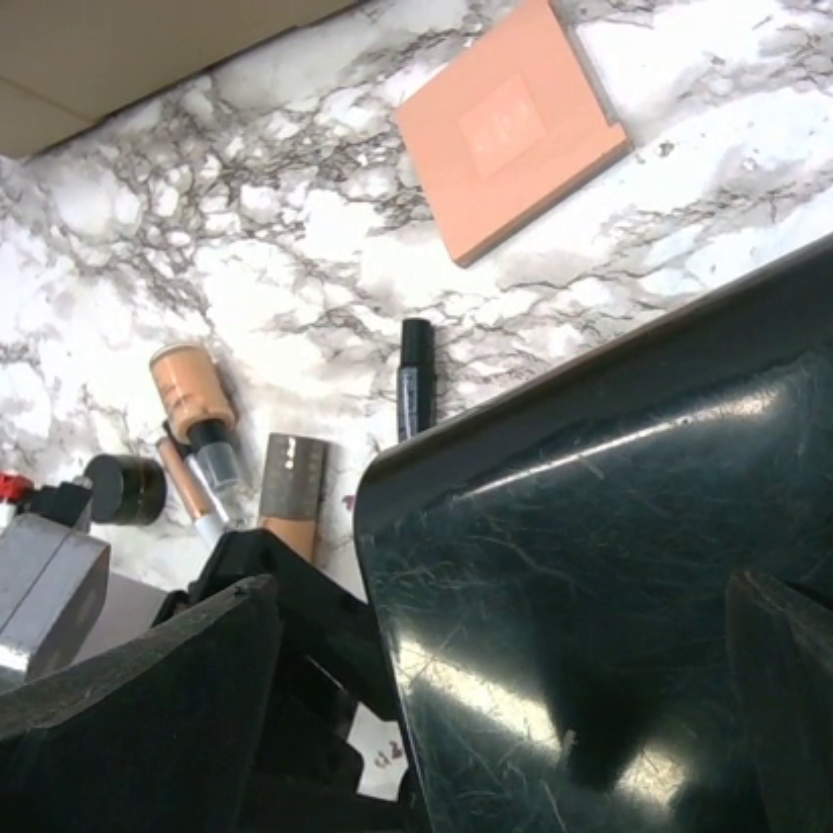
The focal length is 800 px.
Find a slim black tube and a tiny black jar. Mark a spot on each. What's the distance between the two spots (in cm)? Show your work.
Slim black tube: pixel (413, 377), depth ≈ 40.5 cm
Tiny black jar: pixel (126, 490), depth ≈ 49.4 cm
Difference in the image plane ≈ 20.3 cm
Depth difference = 49.4 − 40.5 = 8.9 cm
Straight-line distance = √(difference in the image plane² + depth difference²) = √(20.3² + 8.9²) = 22.2 cm
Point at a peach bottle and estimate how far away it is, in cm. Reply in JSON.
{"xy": [187, 389], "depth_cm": 46.7}
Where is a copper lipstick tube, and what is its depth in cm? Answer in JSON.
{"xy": [296, 492], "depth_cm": 43.3}
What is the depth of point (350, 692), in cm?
30.0
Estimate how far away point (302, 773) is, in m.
0.273
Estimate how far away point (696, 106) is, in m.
0.360
